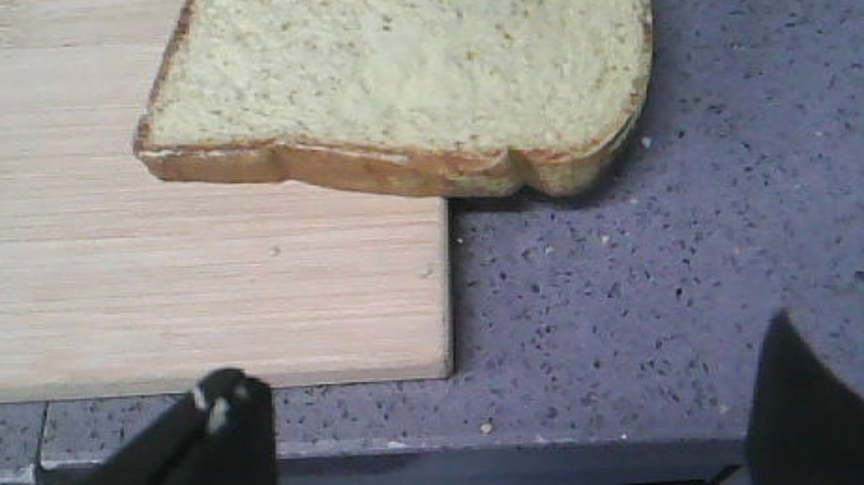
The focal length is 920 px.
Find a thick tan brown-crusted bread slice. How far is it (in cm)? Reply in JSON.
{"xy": [417, 30], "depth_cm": 27.5}
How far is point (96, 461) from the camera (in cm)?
24.9
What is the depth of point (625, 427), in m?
0.250
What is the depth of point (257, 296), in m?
0.255
